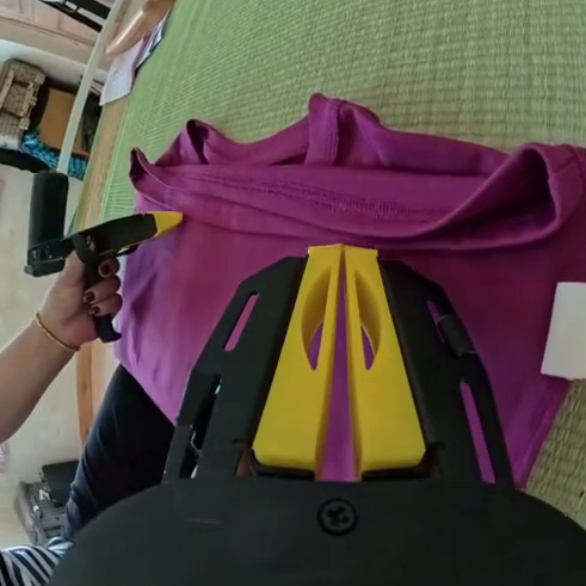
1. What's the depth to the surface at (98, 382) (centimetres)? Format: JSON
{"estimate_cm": 339.7}
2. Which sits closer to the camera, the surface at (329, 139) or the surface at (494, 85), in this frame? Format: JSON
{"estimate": "surface at (494, 85)"}
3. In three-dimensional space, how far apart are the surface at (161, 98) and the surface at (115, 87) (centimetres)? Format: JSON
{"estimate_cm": 47.5}
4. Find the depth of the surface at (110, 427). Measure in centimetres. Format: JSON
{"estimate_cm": 53.0}
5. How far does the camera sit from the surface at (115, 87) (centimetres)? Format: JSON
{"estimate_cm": 84.3}
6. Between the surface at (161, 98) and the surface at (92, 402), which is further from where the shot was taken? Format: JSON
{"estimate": "surface at (92, 402)"}
